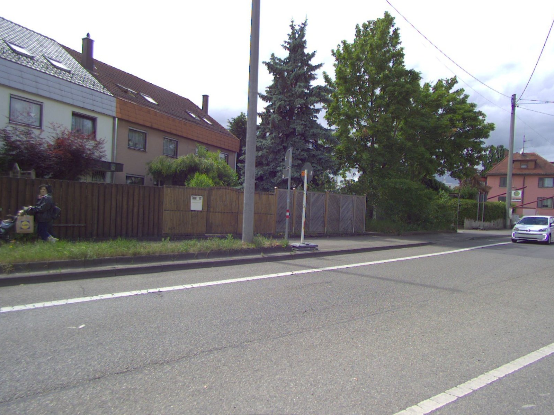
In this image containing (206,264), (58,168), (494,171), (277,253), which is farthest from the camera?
(494,171)

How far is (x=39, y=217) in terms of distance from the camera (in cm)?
819

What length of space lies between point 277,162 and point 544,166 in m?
53.8

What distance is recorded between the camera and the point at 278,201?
14.2 meters

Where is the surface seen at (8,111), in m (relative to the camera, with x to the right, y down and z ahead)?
(-11.84, -4.08, 14.48)

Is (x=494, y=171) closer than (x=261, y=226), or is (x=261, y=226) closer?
(x=261, y=226)

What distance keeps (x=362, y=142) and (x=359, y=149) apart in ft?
1.56

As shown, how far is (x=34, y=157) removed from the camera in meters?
12.8

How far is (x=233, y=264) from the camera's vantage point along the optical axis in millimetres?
8611

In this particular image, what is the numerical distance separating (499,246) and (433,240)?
2.63 m

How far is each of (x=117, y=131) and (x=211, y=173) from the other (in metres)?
6.07

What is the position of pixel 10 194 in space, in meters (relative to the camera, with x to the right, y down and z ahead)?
(-7.25, -0.34, 8.92)

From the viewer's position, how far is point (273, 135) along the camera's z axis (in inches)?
660

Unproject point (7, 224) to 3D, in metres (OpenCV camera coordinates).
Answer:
(-6.41, 0.39, 7.78)

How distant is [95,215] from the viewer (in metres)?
10.2

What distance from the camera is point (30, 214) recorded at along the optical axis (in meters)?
8.15

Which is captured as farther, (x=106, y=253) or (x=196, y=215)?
(x=196, y=215)

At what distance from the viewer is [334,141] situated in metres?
17.9

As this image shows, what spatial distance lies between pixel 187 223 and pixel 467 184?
3176cm

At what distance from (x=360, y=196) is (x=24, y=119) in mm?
16215

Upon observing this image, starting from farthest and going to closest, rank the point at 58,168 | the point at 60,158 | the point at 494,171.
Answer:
the point at 494,171 > the point at 58,168 > the point at 60,158

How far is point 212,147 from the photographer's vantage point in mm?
26614
